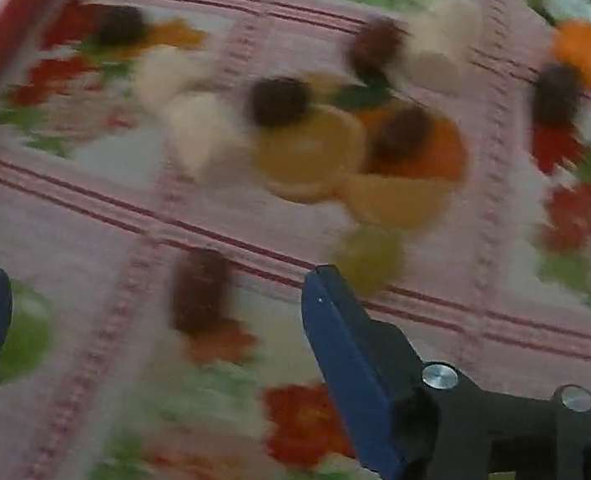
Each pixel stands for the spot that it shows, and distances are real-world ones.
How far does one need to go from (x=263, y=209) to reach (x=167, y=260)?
0.040 meters

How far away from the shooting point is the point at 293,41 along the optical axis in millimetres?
222

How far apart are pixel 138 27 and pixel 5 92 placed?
0.234 feet

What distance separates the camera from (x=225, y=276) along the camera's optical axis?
0.539ft

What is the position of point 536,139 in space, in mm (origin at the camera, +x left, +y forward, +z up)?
(-109, 207, 37)

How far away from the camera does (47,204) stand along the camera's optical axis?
0.602ft

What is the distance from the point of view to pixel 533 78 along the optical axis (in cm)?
22.1

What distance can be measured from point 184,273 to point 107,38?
4.91 inches

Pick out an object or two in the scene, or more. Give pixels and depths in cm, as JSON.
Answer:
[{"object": "dark date", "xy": [199, 291], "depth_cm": 16.0}]

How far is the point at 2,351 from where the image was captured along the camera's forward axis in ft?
0.526

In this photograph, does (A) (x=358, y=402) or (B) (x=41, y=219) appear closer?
(A) (x=358, y=402)

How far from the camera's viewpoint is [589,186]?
19.9cm

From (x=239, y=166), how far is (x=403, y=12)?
0.388ft

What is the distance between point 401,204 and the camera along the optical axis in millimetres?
193

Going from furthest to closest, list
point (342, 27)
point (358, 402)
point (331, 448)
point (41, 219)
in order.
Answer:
point (342, 27)
point (41, 219)
point (331, 448)
point (358, 402)

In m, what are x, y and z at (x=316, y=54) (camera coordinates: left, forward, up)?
(-0.012, 0.220, 0.081)

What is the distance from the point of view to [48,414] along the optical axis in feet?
0.504

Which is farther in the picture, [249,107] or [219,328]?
[249,107]
